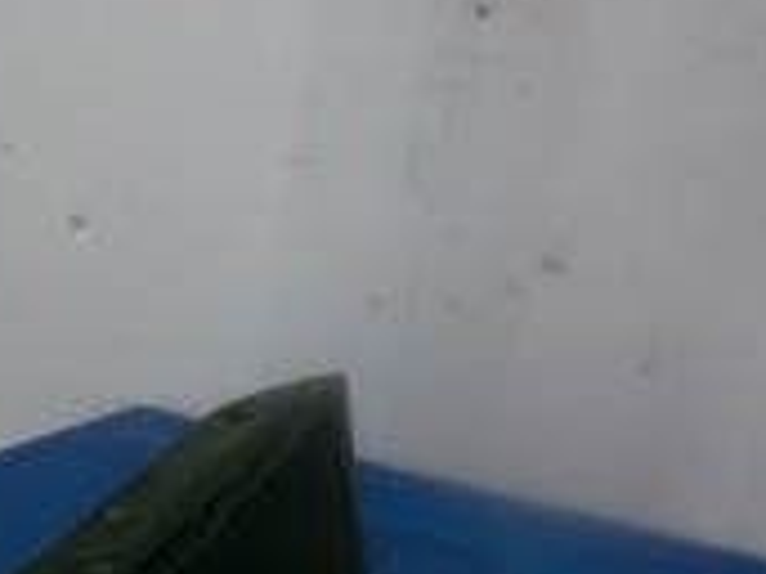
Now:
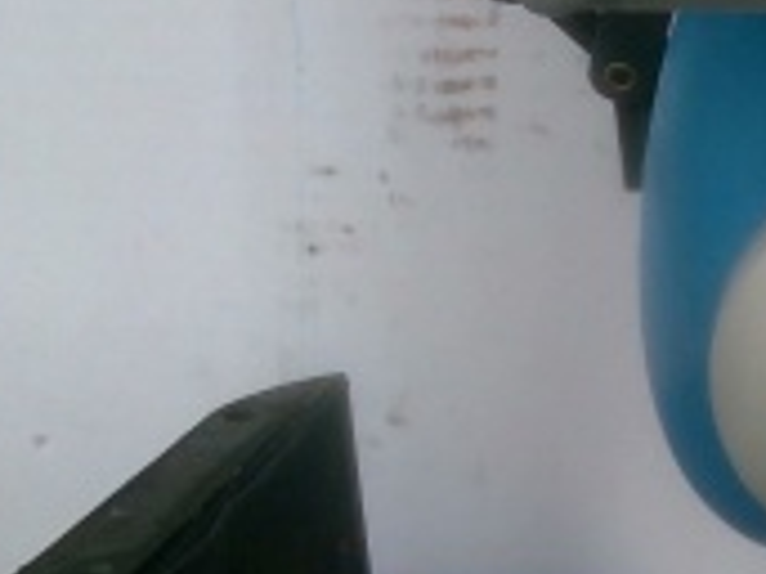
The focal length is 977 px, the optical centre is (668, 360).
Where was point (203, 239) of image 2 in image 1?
out of view
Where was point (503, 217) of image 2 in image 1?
[755, 2]
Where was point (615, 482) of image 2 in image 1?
out of view
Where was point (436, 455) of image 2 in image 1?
[596, 323]
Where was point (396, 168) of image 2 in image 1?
out of view
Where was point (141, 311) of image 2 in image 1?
[237, 64]
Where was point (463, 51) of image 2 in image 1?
out of view
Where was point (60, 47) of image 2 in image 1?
out of view
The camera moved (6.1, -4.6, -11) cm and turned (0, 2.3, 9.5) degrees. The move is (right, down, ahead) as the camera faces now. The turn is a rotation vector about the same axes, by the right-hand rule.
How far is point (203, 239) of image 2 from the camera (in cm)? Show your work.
Match in image 1: out of view, so can't triangulate
Depth ~ 39.1 cm
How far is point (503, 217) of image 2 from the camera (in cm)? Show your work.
Match in image 1: (755, 2)
Lens distortion: small
Without the rotation = (755, 2) rotated by (0, -2.3, -9.5) degrees = (656, -4)
Parallax in y = -4 - 217 = -221 px
Pixels from centre = -4 - 360 = -364 px
Depth = (focal length * move down - pixels from centre * move ahead) / parallax = (977 * (-4.6) - (-364) * (-11)) / (-221) = (-4494.2 - 4004) / (-221) = -8498.2 / (-221) = 38.5 cm
